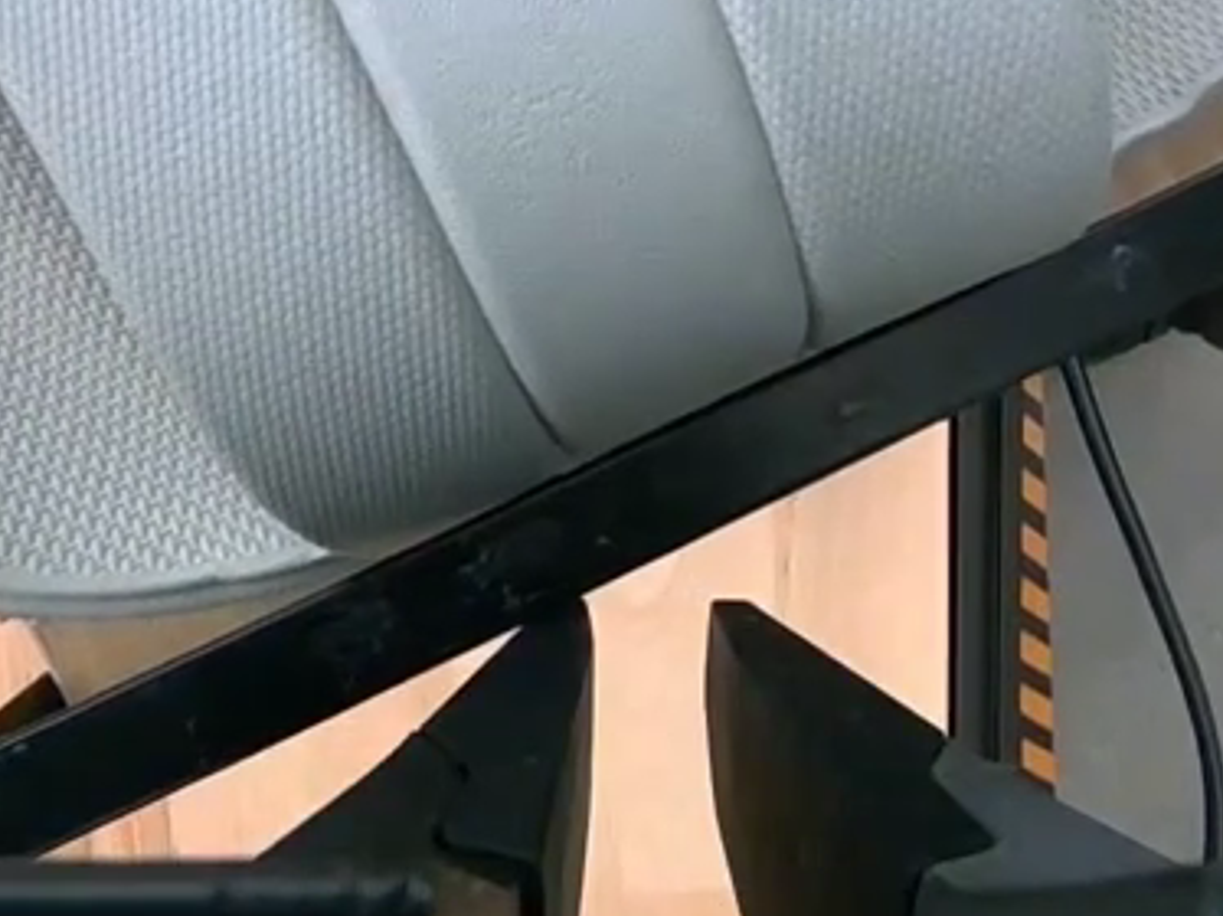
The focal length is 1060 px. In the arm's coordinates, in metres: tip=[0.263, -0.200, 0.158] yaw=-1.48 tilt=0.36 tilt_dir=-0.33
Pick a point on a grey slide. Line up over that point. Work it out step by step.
Grey slide: at (501, 171)
Spot straight below the gripper: (513, 528)
Error right in the image ~ -0.020 m
Error up in the image ~ 0.040 m
Image right, in the arm's axes = (cos(yaw), sin(yaw)) = (cos(-1.48), sin(-1.48)) = (0.091, -0.996)
Image up, in the arm's axes = (-sin(yaw), cos(yaw)) = (0.996, 0.091)
Move = error right * image right + error up * image up = -0.020 * (0.091, -0.996) + 0.040 * (0.996, 0.091) = (0.038, 0.024) m
New position = tip + move = (0.263, -0.200) + (0.038, 0.024) = (0.301, -0.176) m
Length of the move = sqrt(0.038**2 + 0.024**2) = 0.045 m
Lined up already (within 0.02 m)? 0.045 >= 0.02, so no
